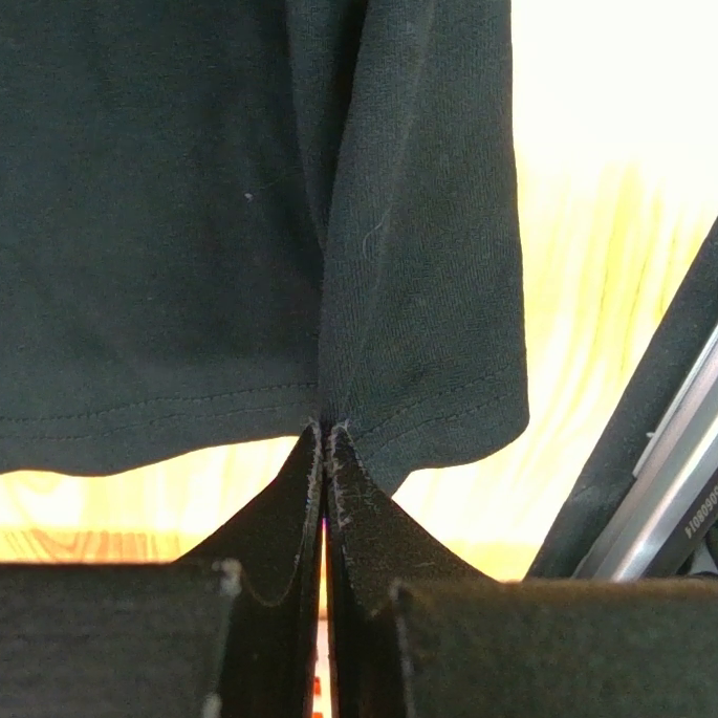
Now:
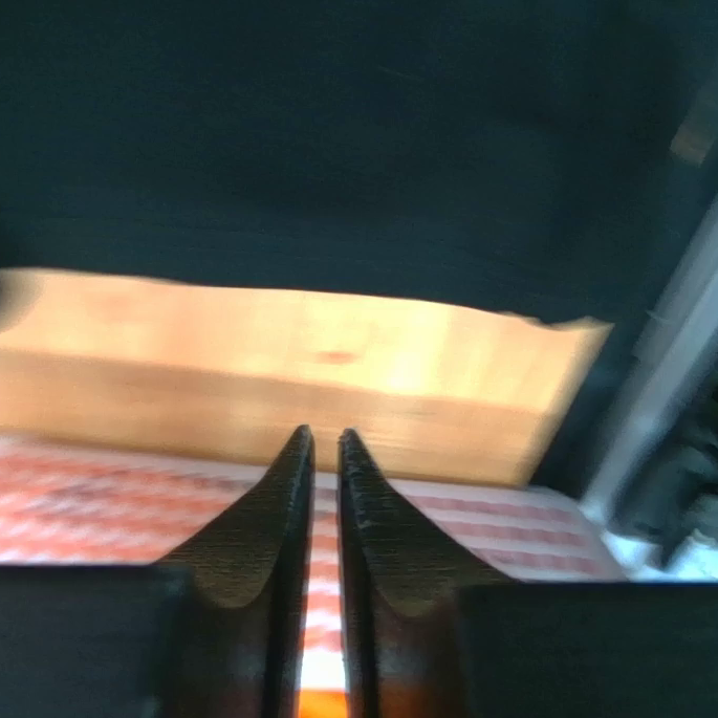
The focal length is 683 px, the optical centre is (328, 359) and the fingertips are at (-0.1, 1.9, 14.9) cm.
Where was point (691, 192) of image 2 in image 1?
[691, 311]
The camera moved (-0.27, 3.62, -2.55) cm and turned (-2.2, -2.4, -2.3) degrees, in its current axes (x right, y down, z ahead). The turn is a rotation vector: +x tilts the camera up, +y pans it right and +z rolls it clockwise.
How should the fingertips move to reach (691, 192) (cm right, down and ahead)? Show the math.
Same point in image 1: (691, 311)
Lens distortion: small
With the camera's turn undone = (691, 311) rotated by (2.2, 2.4, 2.3) degrees = (732, 299)
Parallax in y = 299 - 192 = 107 px
Pixels from centre = 299 - 359 = -60 px
Depth = (focal length * move down - pixels from centre * move ahead) / parallax = (683 * 3.62 - (-60) * (-2.55)) / 107 = (2472.46 - 153) / 107 = 2319.46 / 107 = 21.7 cm
Right of the camera = (x - centre x) * depth / focal length = (691 - 328) * 21.7 / 683 = 11.5 cm
Down from the camera = (y - centre y) * depth / focal length = (192 - 359) * 21.7 / 683 = -5.3 cm
From the fingertips = (right, down, depth) - fingertips = (11.5, -5.3, 21.7) - (-0.1, 1.9, 14.9) = (11.6, -7.2, 6.8) cm
Between the fingers? no
